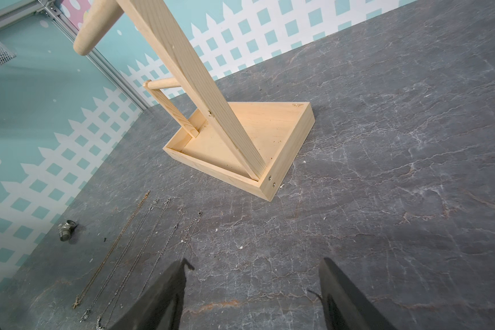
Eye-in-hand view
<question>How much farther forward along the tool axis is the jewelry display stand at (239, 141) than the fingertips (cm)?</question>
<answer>14 cm</answer>
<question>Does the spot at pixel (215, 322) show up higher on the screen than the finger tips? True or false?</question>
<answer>false</answer>
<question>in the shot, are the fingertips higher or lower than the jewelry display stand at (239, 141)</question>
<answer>lower</answer>
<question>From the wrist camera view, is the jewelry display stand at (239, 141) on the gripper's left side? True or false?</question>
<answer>true</answer>
